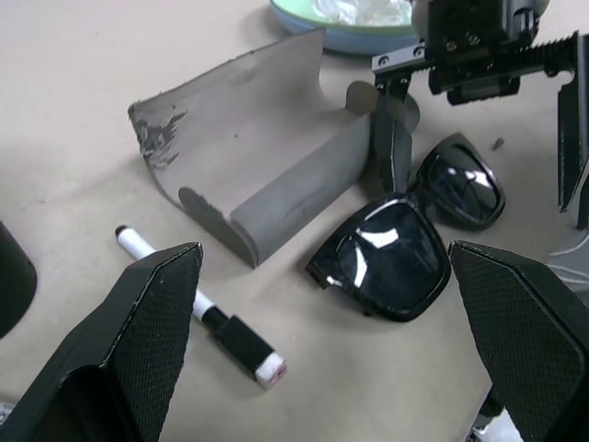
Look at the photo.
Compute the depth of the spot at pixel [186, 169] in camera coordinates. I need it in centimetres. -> 23.1
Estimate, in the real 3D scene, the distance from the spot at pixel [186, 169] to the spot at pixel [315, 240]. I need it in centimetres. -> 9.7
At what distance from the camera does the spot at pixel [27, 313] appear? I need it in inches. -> 6.5
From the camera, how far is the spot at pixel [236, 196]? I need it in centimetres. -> 21.3
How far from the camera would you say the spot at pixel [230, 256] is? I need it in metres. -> 0.188
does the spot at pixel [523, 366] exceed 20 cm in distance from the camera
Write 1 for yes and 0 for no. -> 0
